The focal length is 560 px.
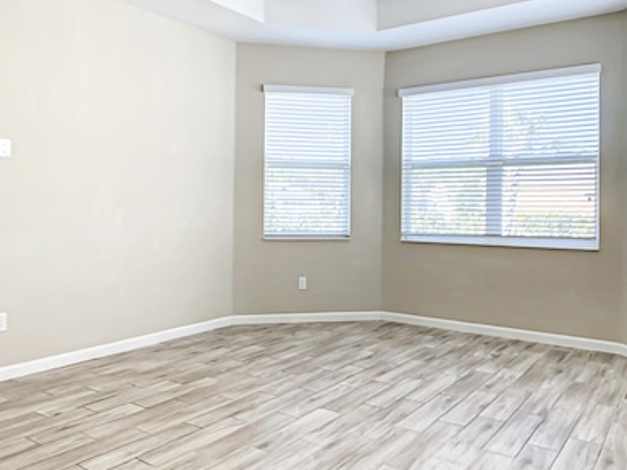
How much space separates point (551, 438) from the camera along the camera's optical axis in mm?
2707

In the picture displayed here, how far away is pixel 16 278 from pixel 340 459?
248cm

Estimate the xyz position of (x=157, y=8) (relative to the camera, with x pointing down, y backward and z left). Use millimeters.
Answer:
(-1778, -4404, 1220)

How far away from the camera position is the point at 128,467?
7.87 ft

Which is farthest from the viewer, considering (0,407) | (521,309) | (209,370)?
(521,309)

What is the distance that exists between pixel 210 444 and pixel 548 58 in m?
3.99

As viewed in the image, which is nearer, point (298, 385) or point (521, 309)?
point (298, 385)

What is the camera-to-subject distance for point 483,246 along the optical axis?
4934 mm

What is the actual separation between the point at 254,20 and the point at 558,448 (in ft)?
12.5

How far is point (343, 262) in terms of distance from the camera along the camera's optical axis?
18.0ft

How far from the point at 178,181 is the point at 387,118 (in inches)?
83.6

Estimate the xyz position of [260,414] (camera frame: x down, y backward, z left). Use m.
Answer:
(0.97, -3.02, 0.28)

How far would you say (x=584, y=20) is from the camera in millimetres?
4428

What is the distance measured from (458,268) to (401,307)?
72 centimetres

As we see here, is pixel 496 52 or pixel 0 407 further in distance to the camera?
pixel 496 52

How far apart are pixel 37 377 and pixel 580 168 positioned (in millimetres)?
4301

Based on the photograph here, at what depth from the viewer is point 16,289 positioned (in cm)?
368

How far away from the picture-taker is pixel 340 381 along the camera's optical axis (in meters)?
3.60

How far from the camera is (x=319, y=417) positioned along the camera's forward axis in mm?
2971

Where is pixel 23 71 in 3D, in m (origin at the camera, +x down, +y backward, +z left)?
(-1.06, -3.68, 1.88)

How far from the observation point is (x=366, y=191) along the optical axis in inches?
217

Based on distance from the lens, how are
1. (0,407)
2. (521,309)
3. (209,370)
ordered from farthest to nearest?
(521,309), (209,370), (0,407)

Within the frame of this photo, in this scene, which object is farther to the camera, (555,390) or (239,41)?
(239,41)
